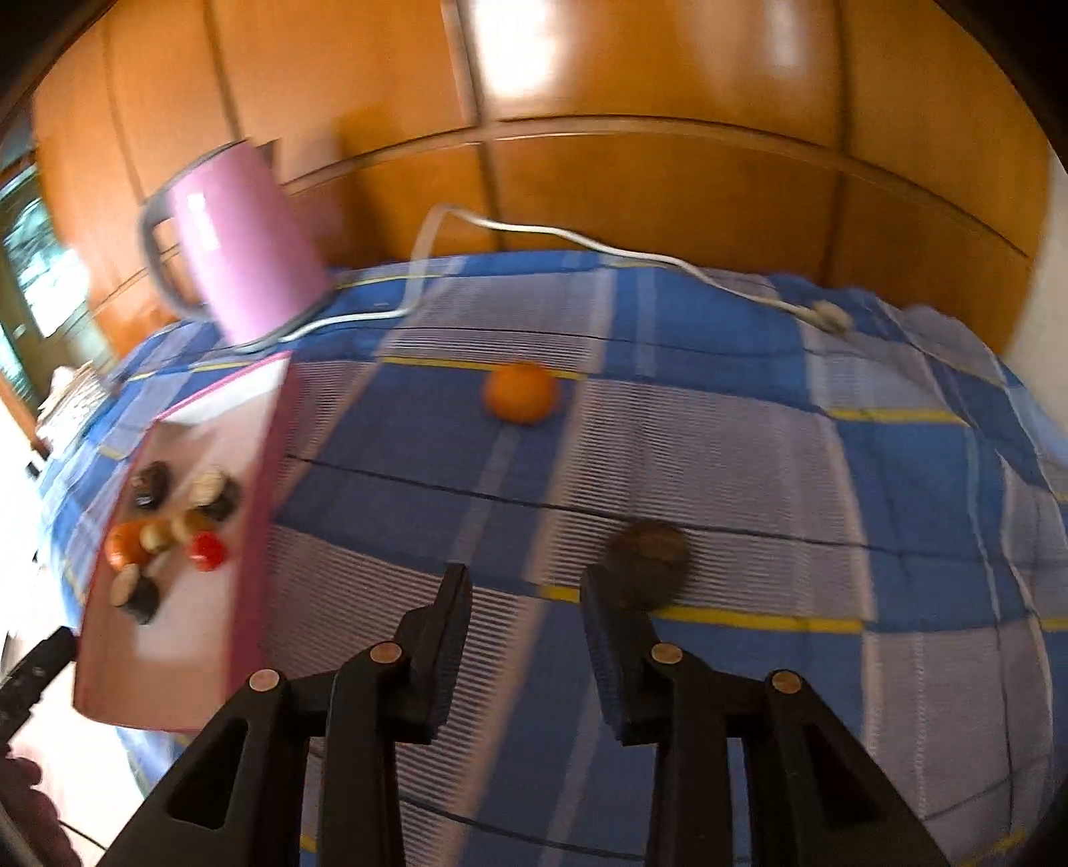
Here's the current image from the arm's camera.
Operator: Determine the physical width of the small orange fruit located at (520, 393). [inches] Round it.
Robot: 2 inches
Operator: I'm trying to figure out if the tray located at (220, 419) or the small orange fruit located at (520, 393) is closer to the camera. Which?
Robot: The small orange fruit
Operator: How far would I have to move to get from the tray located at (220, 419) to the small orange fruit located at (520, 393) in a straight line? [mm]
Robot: 282 millimetres
